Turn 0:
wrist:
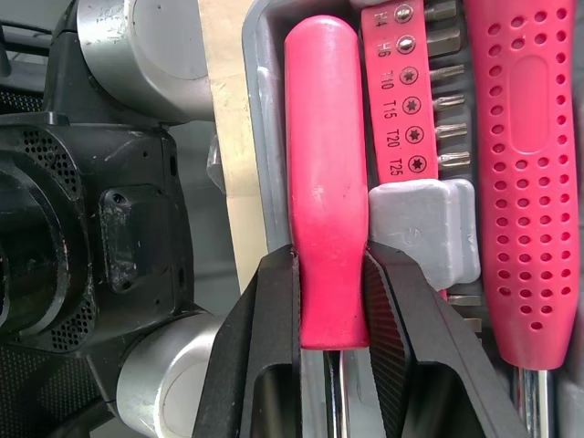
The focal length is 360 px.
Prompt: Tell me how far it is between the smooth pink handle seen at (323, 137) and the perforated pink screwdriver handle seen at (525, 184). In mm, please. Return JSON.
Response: {"result_mm": 54}

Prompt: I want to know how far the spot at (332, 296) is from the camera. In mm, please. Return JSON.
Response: {"result_mm": 86}

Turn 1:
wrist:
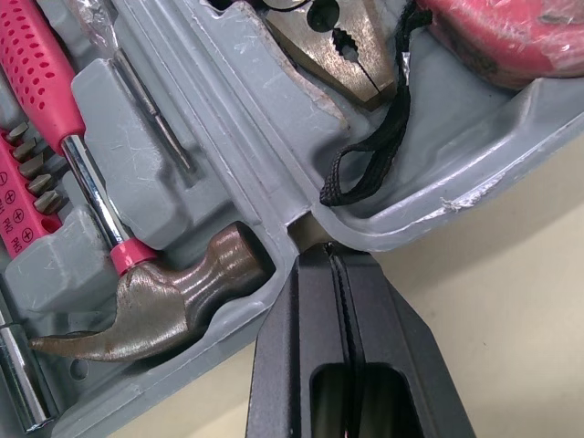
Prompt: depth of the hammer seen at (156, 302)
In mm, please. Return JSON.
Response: {"result_mm": 103}

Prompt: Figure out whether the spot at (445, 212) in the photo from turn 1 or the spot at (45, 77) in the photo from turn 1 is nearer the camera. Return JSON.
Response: {"result": "spot at (445, 212) in the photo from turn 1"}

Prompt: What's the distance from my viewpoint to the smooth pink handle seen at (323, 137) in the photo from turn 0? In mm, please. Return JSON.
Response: {"result_mm": 90}

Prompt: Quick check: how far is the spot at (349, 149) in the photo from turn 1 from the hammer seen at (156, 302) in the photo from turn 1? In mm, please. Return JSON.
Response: {"result_mm": 69}

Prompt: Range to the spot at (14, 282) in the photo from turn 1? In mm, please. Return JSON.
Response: {"result_mm": 117}

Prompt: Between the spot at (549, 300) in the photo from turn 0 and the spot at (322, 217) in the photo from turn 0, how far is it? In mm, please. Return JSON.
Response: {"result_mm": 64}

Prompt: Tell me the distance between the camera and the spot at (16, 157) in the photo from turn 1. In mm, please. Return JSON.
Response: {"result_mm": 126}

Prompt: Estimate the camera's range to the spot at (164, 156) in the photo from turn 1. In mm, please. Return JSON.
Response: {"result_mm": 110}

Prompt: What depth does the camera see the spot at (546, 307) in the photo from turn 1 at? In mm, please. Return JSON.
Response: {"result_mm": 90}

